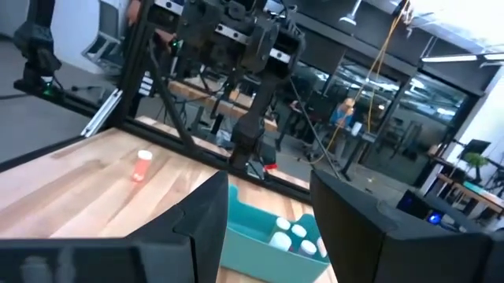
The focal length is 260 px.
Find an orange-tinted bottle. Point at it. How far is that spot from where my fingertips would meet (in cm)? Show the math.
Where the fingertips would meet: at (275, 183), depth: about 10.9 cm
Orange-tinted bottle: at (141, 166), depth: about 50.9 cm
Ahead = object depth - fingertip depth = 50.9 - 10.9 = 40.0 cm
Right of the fingertips: about -22.8 cm
Down from the fingertips: about 3.5 cm
Straight-line distance = sqrt(ahead^2 + right^2 + down^2) = sqrt(40.0^2 + (-22.8)^2 + 3.5^2) = 46.2 cm
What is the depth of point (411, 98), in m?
4.263
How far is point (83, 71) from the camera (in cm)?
376.9
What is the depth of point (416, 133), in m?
4.391
